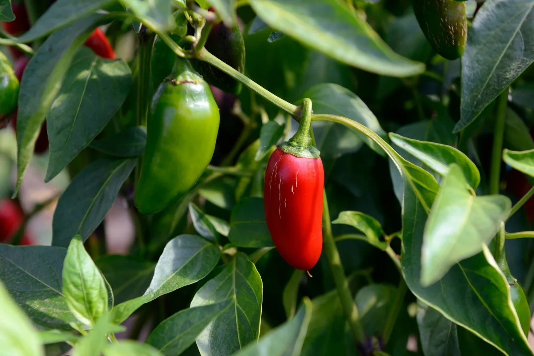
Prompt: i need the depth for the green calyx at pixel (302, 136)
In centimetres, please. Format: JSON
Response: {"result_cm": 36.5}

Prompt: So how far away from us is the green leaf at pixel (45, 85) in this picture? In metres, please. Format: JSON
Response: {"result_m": 0.325}

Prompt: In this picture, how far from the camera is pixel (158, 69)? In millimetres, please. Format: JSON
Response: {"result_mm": 397}

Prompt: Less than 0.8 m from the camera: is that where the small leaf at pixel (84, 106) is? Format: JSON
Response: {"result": true}

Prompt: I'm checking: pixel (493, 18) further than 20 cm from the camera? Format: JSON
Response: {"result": true}

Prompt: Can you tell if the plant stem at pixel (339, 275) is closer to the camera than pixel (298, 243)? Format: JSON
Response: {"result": false}

